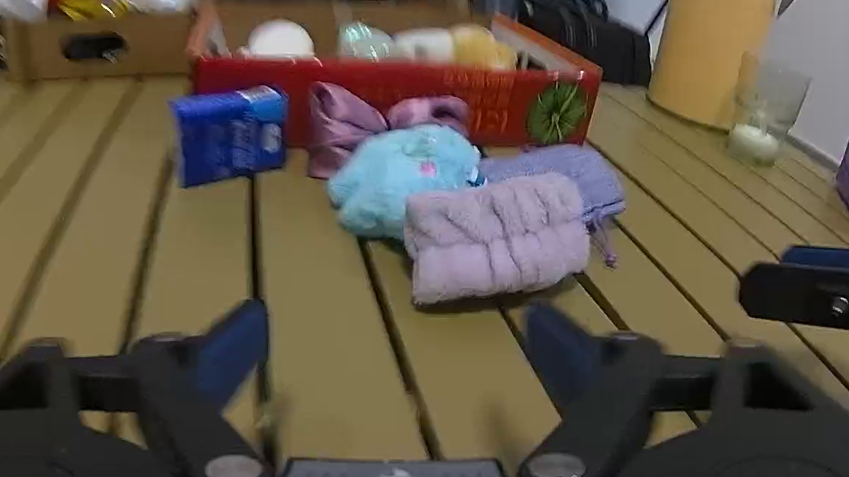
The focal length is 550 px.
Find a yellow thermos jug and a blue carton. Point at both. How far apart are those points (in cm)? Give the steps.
Yellow thermos jug: pixel (719, 13), depth ≈ 53.6 cm
Blue carton: pixel (231, 135), depth ≈ 33.5 cm
Offset across the image ≈ 50.1 cm
Depth offset = 53.6 - 33.5 = 20.1 cm
Distance = √(offset across the image² + depth offset²) = √(50.1² + 20.1²) = 54.0 cm
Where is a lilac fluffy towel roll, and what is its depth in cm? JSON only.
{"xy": [497, 239], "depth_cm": 25.8}
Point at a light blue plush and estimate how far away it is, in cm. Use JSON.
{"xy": [404, 172], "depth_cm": 29.8}
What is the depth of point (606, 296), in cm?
28.2
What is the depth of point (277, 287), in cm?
26.2
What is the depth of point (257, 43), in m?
0.471
